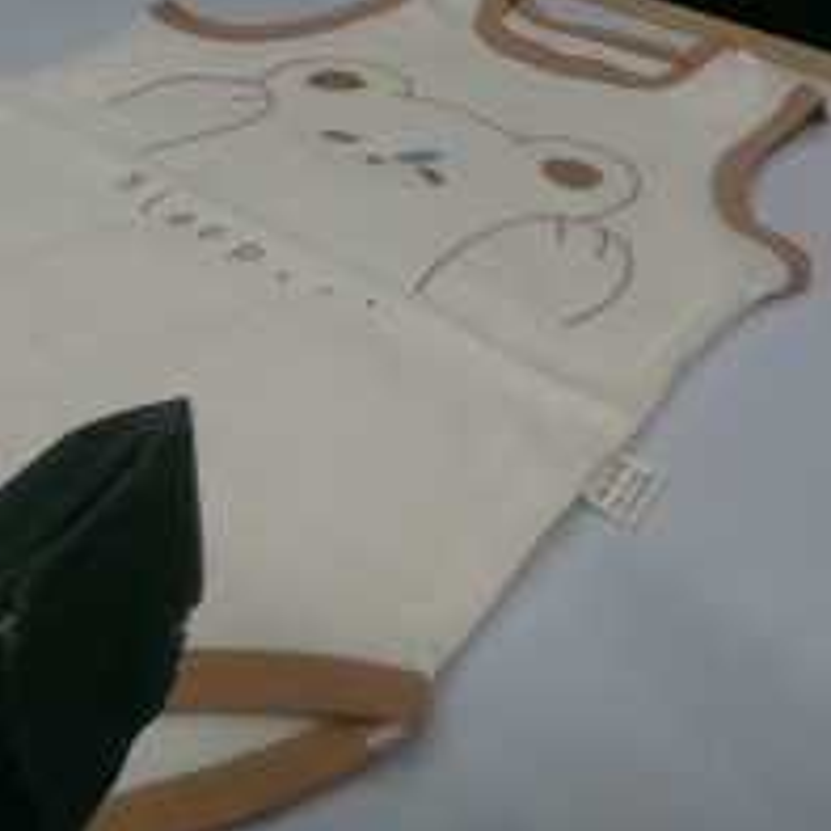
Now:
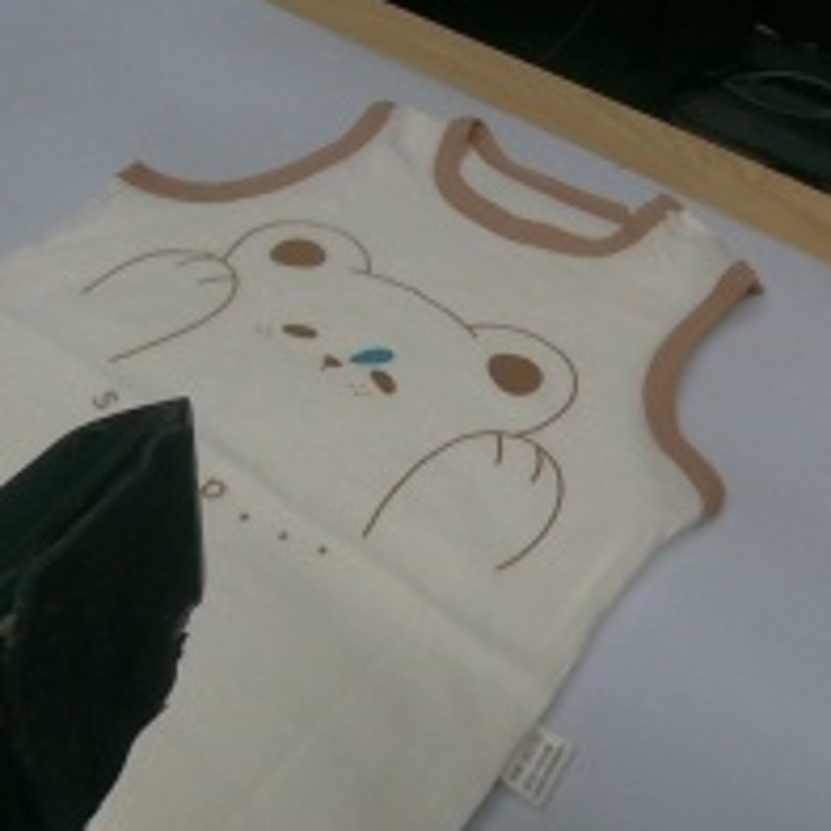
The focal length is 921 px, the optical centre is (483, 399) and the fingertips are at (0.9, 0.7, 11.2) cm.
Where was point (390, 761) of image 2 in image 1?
[455, 479]
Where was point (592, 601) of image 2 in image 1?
[675, 348]
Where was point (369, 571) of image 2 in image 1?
[423, 319]
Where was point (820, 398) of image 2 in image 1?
out of view
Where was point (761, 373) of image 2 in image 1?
out of view
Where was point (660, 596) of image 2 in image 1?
[749, 352]
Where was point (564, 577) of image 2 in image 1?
[641, 330]
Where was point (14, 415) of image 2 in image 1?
[35, 192]
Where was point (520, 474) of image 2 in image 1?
[585, 249]
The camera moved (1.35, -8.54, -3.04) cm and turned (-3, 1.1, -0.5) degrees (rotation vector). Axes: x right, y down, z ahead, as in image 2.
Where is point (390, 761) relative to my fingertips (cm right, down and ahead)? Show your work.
Same point in image 1: (455, 479)
Lens distortion: small
With the camera's turn undone = (455, 479) rotated by (3, -1.1, 0.5) degrees = (437, 430)
Parallax in y = 430 − 761 = -331 px
Pixels from centre = 430 − 399 = 31 px
Depth = (focal length × move down − pixels from centre × move ahead) ÷ parallax = (921 × (-8.54) − 31 × (-3.04)) ÷ (-331) = (-7865.34 − (-94.24)) ÷ (-331) = -7771.1 ÷ (-331) = 23.5 cm
Right of the camera = (x − centre x) × depth ÷ focal length = (390 − 483) × 23.5 ÷ 921 = -2.4 cm
Down from the camera = (y − centre y) × depth ÷ focal length = (761 − 399) × 23.5 ÷ 921 = 9.2 cm
Offset = (right, down, depth) − fingertips = (-2.4, 9.2, 23.5) − (0.9, 0.7, 11.2) = (-3.3, 8.5, 12.3) cm
Is that point where the fingertips would close? no
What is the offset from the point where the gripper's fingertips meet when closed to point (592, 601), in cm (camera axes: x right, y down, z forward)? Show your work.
Same point in image 1: (675, 348)
Lens distortion: small
With the camera's turn undone = (675, 348) rotated by (3, -1.1, 0.5) degrees = (658, 301)
Parallax in y = 301 − 601 = -300 px
Pixels from centre = 301 − 399 = -98 px
Depth = (focal length × move down − pixels from centre × move ahead) ÷ parallax = (921 × (-8.54) − (-98) × (-3.04)) ÷ (-300) = (-7865.34 − 297.92) ÷ (-300) = -8163.26 ÷ (-300) = 27.2 cm
Right of the camera = (x − centre x) × depth ÷ focal length = (592 − 483) × 27.2 ÷ 921 = 3.2 cm
Down from the camera = (y − centre y) × depth ÷ focal length = (601 − 399) × 27.2 ÷ 921 = 6.0 cm
Offset = (right, down, depth) − fingertips = (3.2, 6.0, 27.2) − (0.9, 0.7, 11.2) = (2.3, 5.3, 16.0) cm
Is that point where the fingertips would close? no
